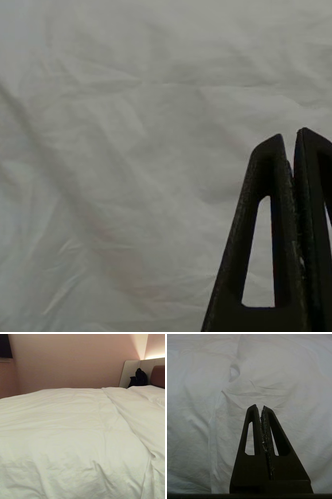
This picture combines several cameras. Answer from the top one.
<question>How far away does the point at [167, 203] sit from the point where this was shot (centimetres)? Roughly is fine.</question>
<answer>44 cm.</answer>
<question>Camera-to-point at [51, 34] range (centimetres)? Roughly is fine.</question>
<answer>46 cm.</answer>
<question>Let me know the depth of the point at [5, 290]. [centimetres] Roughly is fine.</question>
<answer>50 cm.</answer>
